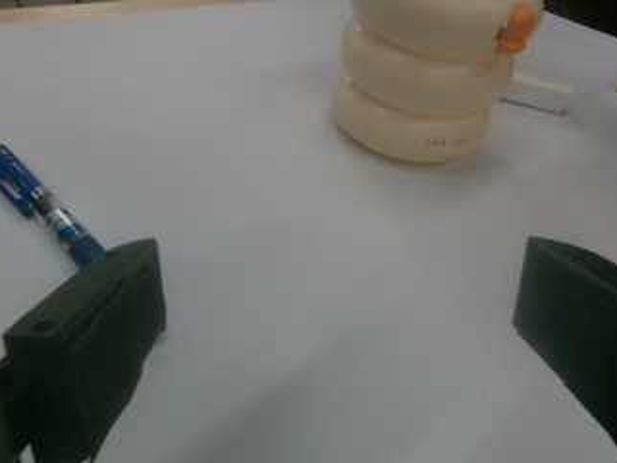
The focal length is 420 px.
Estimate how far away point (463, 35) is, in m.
0.198
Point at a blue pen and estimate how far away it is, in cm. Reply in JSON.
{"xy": [8, 172], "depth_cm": 19.7}
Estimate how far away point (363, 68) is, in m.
0.228
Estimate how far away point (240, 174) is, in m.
0.231
